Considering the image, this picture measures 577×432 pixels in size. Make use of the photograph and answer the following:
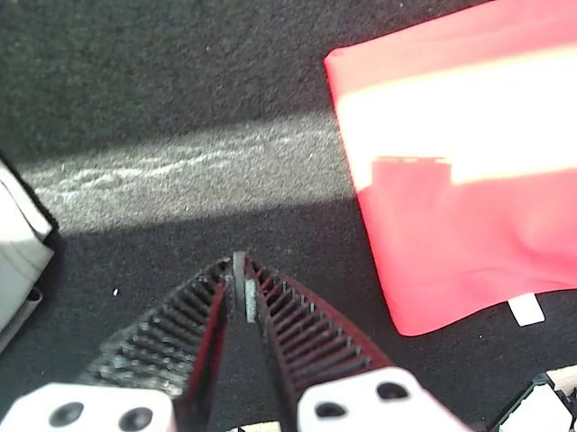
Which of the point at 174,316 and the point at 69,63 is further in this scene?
the point at 69,63

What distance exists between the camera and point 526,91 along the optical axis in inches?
7.13

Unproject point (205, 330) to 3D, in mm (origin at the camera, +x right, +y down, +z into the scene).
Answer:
(-17, 29, 97)

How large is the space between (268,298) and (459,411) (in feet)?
0.806

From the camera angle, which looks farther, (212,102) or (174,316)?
(212,102)

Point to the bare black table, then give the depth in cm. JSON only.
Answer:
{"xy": [136, 89], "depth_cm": 18.1}

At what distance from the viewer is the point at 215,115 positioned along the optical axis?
0.615 ft

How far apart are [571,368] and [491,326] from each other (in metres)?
0.075

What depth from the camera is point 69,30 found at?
17.0 centimetres

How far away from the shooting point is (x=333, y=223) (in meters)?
0.216

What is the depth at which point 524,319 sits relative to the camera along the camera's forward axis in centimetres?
25.0

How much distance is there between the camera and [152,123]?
0.188 meters

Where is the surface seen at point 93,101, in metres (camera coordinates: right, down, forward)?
(-0.082, -0.048, 0.182)

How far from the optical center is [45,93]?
18.0 centimetres

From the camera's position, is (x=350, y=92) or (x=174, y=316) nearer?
(x=174, y=316)

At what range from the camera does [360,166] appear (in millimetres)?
195

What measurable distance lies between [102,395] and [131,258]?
0.154m

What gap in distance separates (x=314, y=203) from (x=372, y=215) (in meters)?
0.030
